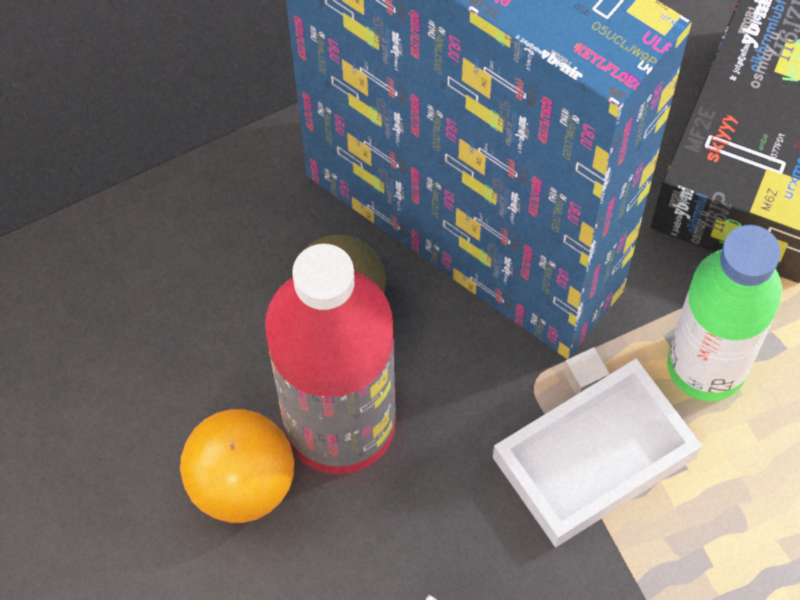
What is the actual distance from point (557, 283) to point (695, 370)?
0.339 feet

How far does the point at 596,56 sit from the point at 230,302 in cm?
36.4

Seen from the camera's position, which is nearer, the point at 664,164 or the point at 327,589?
the point at 327,589

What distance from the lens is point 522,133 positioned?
90.3 centimetres

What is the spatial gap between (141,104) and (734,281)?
1.913 feet

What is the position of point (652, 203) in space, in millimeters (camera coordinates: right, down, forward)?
(161, -61, 1140)

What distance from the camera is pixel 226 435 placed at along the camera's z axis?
1015 mm

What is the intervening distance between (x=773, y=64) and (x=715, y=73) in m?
0.037

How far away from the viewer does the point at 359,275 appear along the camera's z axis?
0.943m

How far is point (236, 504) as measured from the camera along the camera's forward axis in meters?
1.012

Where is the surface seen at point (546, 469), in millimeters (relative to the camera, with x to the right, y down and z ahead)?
(87, 101, 1064)

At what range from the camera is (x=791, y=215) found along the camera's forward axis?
3.489ft

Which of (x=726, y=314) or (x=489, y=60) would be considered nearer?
(x=489, y=60)

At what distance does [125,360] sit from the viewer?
1.099 m

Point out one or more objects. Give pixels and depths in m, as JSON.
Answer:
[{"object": "box", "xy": [495, 138], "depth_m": 0.928}, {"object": "bottle", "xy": [333, 362], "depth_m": 0.924}]

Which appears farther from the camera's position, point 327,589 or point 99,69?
point 99,69

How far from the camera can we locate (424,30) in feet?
2.913

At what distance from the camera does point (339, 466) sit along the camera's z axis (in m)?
1.054
